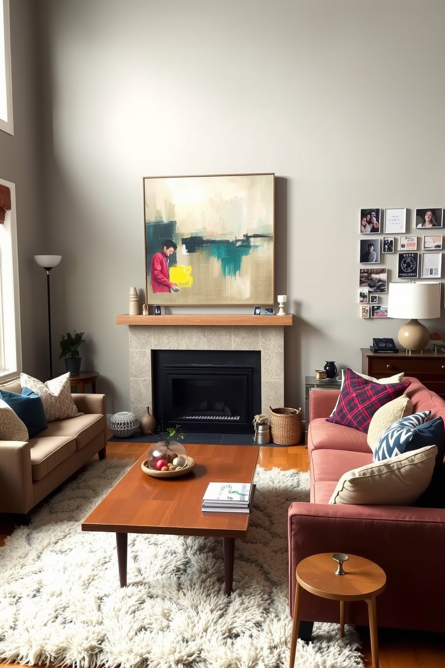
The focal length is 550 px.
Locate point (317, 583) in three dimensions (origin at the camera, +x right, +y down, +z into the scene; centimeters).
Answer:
(33, 86, 192)

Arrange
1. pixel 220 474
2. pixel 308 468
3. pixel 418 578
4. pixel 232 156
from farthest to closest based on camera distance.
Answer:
pixel 232 156, pixel 308 468, pixel 220 474, pixel 418 578

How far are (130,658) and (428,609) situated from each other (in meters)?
1.18

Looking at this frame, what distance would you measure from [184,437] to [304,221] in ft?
7.65

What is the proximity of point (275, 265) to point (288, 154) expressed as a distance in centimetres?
103

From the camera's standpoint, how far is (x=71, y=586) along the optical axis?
270 cm

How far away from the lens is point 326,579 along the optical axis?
6.37ft

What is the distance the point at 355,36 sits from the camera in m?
4.96

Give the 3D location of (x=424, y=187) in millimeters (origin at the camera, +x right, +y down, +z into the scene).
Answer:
(1816, -1312, 4977)

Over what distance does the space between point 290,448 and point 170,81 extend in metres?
3.60

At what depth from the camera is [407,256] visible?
199 inches

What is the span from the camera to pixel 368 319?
17.0 feet

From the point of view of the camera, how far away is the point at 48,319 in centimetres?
548

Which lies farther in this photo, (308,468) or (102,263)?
(102,263)

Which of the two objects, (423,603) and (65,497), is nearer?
(423,603)

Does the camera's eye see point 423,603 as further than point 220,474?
No

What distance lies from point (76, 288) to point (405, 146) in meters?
3.41

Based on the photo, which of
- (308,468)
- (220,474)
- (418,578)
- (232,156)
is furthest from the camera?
(232,156)

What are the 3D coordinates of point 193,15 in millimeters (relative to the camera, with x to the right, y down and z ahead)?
(-274, -2972, 5164)

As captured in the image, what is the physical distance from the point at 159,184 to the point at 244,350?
1.78 m

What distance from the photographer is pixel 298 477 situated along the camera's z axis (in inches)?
163

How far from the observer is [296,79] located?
16.6ft

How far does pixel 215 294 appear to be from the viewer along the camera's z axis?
17.5 ft
